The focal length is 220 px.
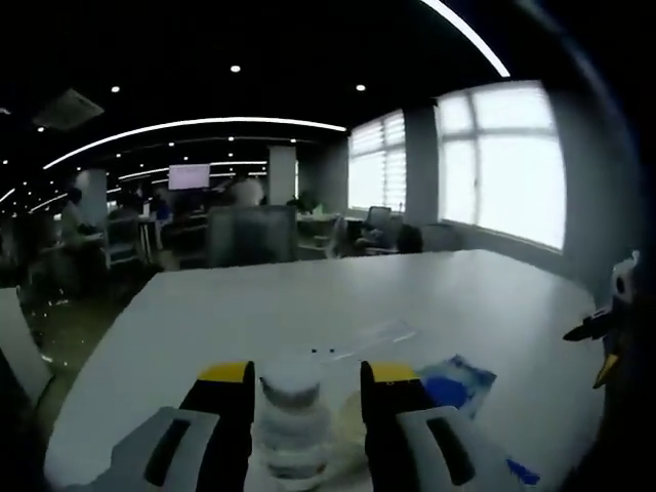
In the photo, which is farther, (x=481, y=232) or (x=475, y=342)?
(x=481, y=232)

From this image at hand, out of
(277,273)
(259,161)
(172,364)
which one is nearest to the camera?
(172,364)

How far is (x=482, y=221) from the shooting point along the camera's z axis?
1.994 meters

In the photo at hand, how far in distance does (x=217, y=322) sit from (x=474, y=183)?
2.851 meters

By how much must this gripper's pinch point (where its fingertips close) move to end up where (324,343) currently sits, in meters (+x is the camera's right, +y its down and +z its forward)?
(0.013, 0.113, 0.268)

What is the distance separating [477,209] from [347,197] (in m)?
3.110

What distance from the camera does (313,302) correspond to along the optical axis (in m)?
0.556

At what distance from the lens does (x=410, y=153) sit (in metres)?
2.886

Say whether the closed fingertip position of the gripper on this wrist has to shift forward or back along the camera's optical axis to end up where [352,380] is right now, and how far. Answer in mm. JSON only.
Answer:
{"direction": "forward", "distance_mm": 174}

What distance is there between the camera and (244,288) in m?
0.633

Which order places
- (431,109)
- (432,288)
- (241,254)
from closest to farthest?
(432,288) → (241,254) → (431,109)

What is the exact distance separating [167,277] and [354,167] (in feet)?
14.645

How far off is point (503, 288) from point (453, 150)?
249.9 cm

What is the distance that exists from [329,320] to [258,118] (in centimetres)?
441.5

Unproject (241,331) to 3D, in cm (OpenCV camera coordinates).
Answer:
(-16.4, 15.5, 42.1)

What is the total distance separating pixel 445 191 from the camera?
2.483 metres

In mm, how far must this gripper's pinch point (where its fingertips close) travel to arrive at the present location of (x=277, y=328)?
342

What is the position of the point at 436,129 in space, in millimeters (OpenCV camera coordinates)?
(1637, -1796, 2300)

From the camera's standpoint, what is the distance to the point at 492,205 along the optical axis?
1825 millimetres

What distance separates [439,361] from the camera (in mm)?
292

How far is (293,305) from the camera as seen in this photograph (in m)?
0.538

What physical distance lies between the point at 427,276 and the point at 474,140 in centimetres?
242.4

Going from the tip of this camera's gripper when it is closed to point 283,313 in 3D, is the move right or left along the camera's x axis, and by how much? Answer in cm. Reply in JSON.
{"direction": "left", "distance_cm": 8.2}

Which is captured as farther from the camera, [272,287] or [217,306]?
[272,287]

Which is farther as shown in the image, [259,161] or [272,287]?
[259,161]

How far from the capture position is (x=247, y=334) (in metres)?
0.413

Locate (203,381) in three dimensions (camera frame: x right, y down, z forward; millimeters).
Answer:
(-58, 62, 85)
